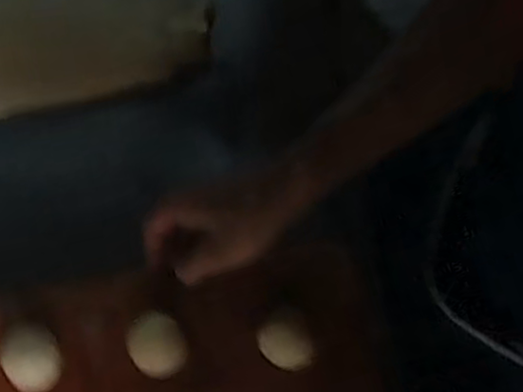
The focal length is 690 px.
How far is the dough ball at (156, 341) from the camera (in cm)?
53.5
